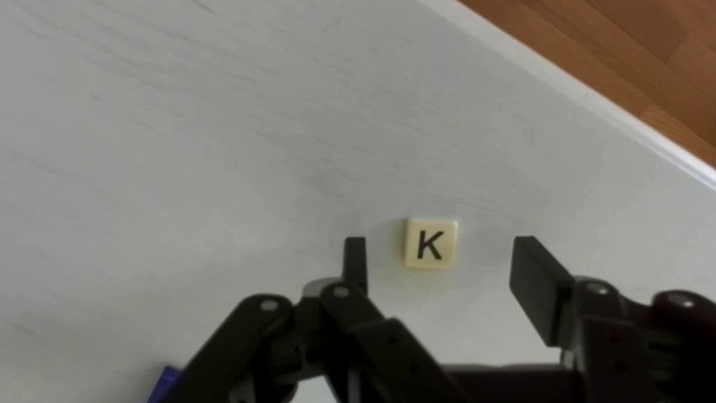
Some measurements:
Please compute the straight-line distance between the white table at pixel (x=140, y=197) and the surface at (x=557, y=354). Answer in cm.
Around 17 cm.
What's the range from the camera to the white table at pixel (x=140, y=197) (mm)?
165 mm from the camera.
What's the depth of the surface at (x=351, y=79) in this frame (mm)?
155 mm, roughly.
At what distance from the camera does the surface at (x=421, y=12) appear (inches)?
The surface at (x=421, y=12) sits about 6 in away.
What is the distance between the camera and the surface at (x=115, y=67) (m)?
It's roughly 0.15 m from the lens.
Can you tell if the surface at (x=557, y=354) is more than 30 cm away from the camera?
No
